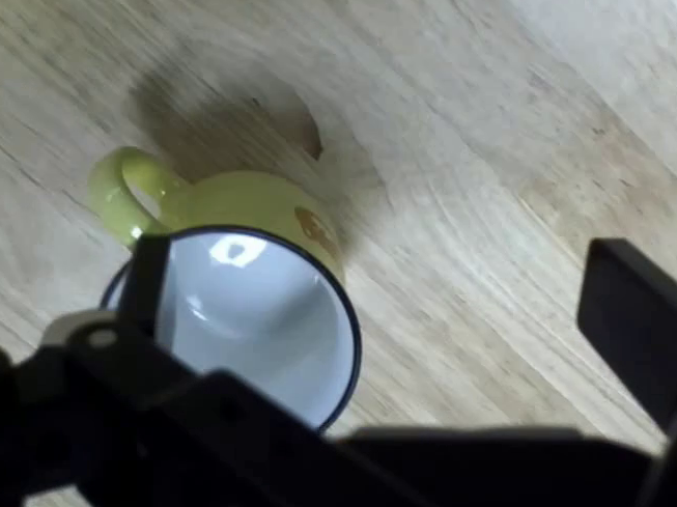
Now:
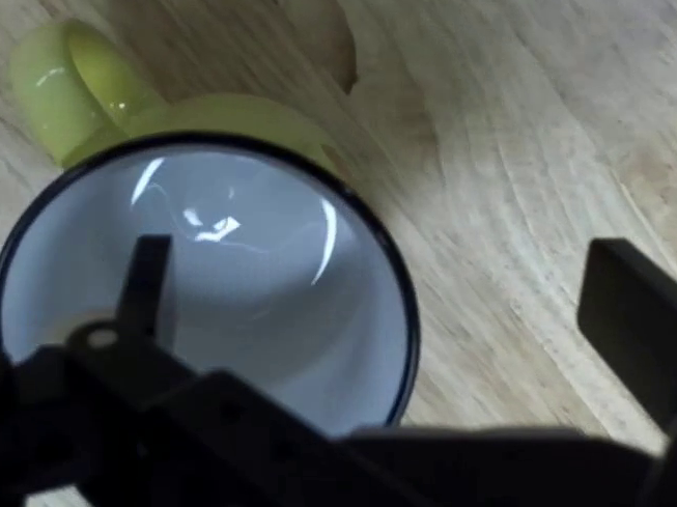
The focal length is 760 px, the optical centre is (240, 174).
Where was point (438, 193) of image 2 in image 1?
[390, 220]
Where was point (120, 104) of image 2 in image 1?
[161, 192]
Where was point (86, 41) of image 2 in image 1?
[132, 161]
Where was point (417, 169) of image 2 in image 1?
[373, 205]
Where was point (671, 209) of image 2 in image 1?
[560, 213]
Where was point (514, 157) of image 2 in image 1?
[441, 189]
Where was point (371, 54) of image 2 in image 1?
[329, 131]
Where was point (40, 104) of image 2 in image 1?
[110, 211]
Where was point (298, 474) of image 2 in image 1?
on the gripper
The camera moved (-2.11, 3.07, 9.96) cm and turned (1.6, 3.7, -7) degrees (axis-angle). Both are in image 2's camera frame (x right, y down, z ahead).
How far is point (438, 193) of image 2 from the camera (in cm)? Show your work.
Same point in image 1: (390, 220)
Lens distortion: small
Without the rotation = (390, 220) rotated by (-1.6, -3.7, 7) degrees = (332, 256)
Disparity in x = 332 - 438 = -106 px
Pixels from centre = 332 - 240 = 92 px
Depth = (focal length · move right - pixels from centre · move ahead) / disparity = (760 · (-2.11) - 92 · 9.96) / (-106) = (-1603.6 - 916.32) / (-106) = -2519.92 / (-106) = 23.8 cm
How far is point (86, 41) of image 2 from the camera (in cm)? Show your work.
Same point in image 1: (132, 161)
Lens distortion: small
Without the rotation = (132, 161) rotated by (-1.6, -3.7, 7) degrees = (83, 166)
Disparity in y = 166 - 41 = 125 px
Pixels from centre = 166 - 174 = -8 px
Depth = (focal length · move down - pixels from centre · move ahead) / disparity = (760 · 3.07 - (-8) · 9.96) / 125 = (2333.2 - (-79.68)) / 125 = 2412.88 / 125 = 19.3 cm
